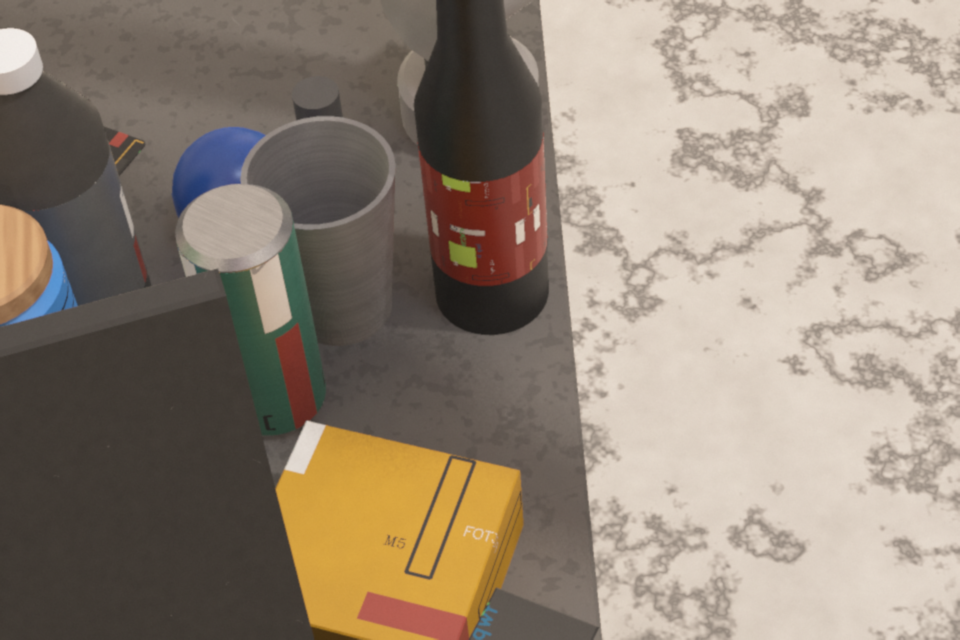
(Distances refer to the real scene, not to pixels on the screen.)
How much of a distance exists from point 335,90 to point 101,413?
2.005ft

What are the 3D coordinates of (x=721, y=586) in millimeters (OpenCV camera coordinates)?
(224, 247, 1680)

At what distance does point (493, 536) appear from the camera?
0.802 m

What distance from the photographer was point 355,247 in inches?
34.21

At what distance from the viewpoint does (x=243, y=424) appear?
0.409m

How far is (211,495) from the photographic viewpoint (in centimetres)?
42.5

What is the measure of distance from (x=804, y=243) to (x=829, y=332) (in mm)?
123

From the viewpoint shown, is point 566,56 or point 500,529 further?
point 566,56

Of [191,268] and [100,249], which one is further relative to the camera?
[100,249]

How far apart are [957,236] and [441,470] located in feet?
4.050

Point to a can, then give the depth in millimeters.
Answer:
[260,297], 816 millimeters

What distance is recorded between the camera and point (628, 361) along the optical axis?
72.83 inches

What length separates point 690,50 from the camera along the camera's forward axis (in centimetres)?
213.4

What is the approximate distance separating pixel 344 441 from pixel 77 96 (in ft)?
0.688

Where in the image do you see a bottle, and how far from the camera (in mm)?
(65, 175), 852 mm

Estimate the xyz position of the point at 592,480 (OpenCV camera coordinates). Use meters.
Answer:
(0.109, 0.156, 1.761)

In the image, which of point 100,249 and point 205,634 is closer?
point 205,634

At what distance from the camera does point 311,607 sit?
0.785 m

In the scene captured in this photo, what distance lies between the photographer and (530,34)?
1076mm
